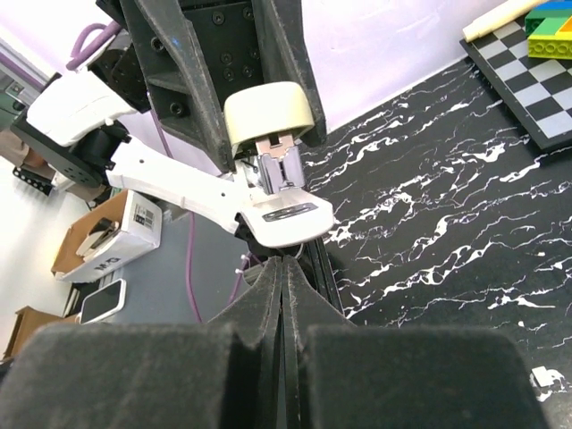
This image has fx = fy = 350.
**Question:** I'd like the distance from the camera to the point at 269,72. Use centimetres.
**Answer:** approx. 16.8 cm

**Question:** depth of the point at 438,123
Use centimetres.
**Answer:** approx. 60.4 cm

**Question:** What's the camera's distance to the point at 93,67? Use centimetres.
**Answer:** approx. 30.0 cm

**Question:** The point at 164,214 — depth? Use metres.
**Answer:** approx. 0.908 m

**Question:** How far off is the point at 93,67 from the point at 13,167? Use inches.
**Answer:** approx. 101.0 in

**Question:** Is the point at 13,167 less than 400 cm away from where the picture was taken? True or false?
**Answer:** true

